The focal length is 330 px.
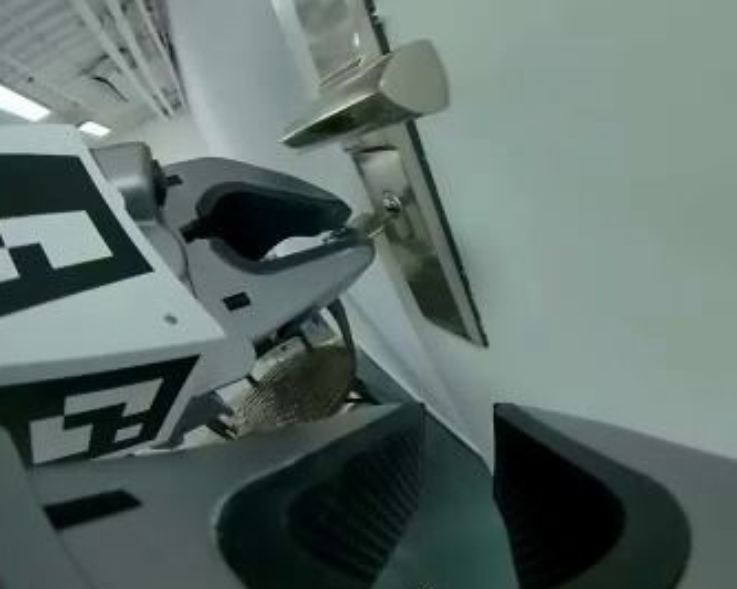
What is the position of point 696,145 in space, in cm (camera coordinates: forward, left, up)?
(6.5, -10.1, 4.5)

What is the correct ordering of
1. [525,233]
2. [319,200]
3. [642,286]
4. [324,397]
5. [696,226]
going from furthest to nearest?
[324,397], [319,200], [525,233], [642,286], [696,226]

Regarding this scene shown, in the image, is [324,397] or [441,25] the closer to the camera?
[441,25]

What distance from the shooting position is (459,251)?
0.723ft

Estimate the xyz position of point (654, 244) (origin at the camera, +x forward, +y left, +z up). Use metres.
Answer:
(0.098, -0.110, 0.016)

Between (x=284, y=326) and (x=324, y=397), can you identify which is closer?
(x=284, y=326)

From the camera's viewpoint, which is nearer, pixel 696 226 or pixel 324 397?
pixel 696 226

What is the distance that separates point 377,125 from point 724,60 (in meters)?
0.11

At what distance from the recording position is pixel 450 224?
210mm

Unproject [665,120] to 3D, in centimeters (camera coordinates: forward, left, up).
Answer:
(6.9, -9.2, 5.4)

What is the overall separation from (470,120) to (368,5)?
8.8 centimetres

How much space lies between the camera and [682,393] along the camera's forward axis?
12.5 centimetres

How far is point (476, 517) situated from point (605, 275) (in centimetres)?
99.2

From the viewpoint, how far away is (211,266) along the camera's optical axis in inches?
5.49

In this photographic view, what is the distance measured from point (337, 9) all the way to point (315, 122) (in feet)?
0.31

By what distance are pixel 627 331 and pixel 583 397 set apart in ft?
0.29

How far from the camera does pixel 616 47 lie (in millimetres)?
68

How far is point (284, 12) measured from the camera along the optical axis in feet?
0.68

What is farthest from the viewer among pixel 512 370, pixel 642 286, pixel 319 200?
pixel 512 370

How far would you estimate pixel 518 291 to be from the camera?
0.19 m

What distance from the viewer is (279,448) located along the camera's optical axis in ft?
0.28

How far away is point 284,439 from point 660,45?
156mm

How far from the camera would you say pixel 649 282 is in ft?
0.36
